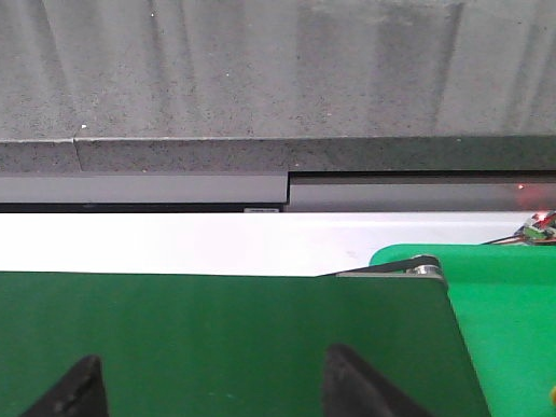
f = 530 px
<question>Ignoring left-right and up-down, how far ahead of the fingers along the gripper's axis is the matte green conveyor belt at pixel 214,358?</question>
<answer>Approximately 0.203 metres.</answer>
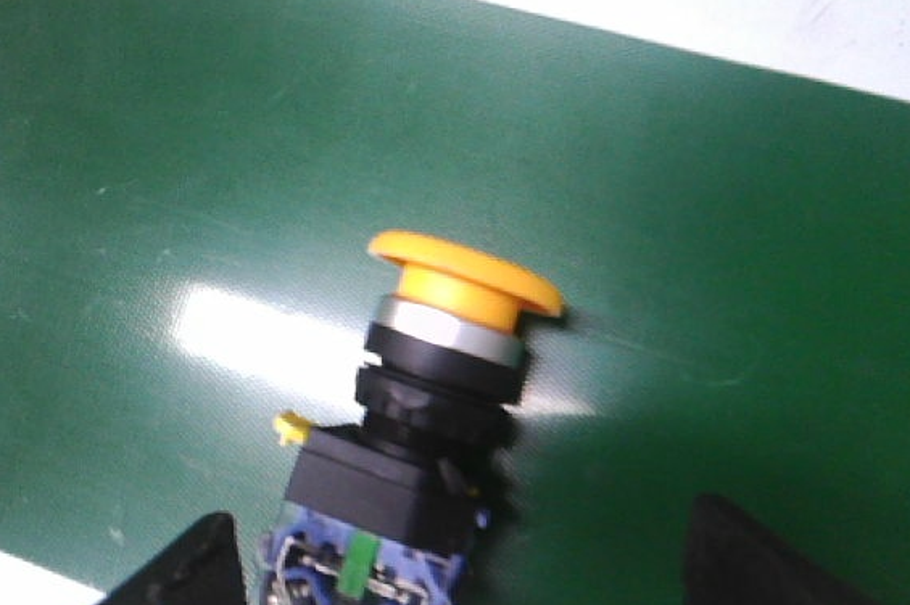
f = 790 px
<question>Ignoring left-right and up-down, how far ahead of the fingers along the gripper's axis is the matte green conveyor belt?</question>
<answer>Approximately 0.066 metres.</answer>
